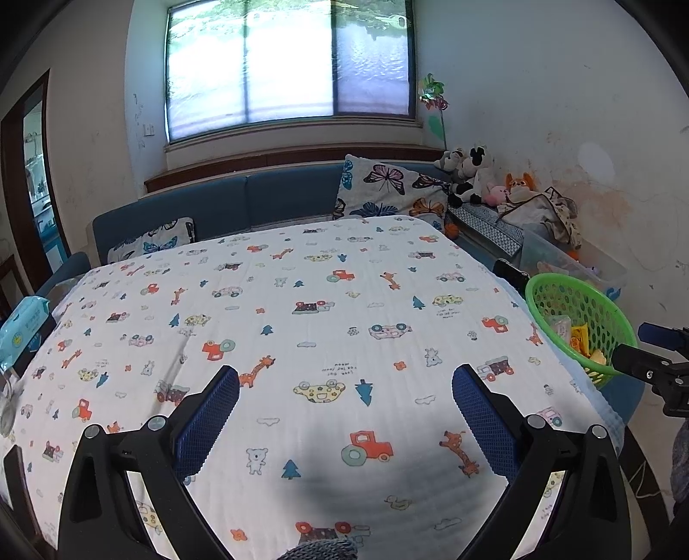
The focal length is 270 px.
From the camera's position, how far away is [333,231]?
0.598m

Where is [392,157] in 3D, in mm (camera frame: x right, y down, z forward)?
(317, -880, 1540)

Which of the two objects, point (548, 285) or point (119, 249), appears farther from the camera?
point (119, 249)

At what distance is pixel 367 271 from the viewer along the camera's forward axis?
1.456 feet

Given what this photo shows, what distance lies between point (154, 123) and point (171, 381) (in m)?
2.002

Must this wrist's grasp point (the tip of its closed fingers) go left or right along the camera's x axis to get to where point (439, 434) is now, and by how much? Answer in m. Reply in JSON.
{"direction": "right", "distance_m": 0.088}

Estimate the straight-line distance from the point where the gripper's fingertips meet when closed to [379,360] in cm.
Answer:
16.4

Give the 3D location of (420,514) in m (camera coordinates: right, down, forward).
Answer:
(0.060, 0.172, 0.147)

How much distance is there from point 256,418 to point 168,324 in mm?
228

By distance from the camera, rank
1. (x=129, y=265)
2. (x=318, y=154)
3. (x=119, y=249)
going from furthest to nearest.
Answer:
(x=318, y=154), (x=119, y=249), (x=129, y=265)

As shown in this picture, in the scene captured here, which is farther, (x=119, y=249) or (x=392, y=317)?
(x=119, y=249)

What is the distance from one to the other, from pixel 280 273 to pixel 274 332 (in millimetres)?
148

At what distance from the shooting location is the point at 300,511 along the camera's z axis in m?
0.153

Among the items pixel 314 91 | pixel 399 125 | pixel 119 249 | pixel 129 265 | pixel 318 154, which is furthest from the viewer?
pixel 399 125

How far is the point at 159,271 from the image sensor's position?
0.472 meters

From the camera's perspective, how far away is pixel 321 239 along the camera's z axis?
558mm

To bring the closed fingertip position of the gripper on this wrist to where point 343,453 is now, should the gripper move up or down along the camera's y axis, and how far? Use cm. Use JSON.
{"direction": "down", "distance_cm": 10.2}

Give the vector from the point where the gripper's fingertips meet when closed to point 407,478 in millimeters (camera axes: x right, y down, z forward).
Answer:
(53, 117, 44)

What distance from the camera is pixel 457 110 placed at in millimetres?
1314

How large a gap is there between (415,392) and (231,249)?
0.473 meters

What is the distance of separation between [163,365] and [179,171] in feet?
5.196

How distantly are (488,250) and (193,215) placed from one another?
1.495 meters

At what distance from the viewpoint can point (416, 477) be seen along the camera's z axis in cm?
17.5

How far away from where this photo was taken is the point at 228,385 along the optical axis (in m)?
0.096

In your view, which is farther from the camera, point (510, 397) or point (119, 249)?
point (119, 249)

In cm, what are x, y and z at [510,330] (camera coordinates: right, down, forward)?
(23.0, 5.1, 31.1)

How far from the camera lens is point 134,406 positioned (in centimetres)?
21.5
